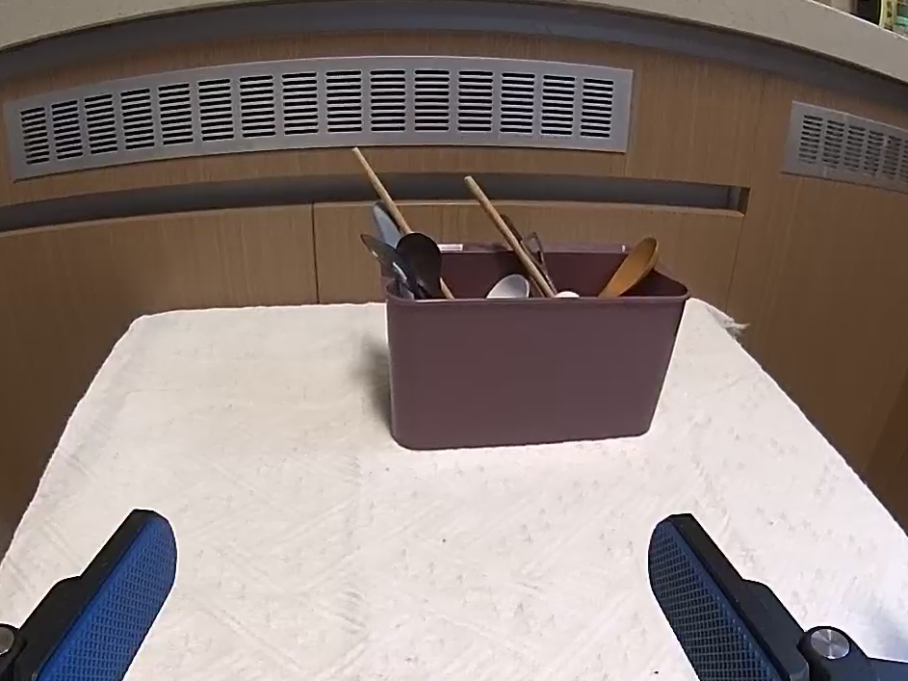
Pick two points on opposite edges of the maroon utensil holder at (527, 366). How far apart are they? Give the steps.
Actual size: about 13.7 cm
Opposite edges: (534, 239), (543, 443)
Size in pixels = sqrt((543 - 534)^2 + (443 - 239)^2) = 204 px
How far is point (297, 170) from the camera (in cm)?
50.1
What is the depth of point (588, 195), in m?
0.537
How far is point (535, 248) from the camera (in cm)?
39.3
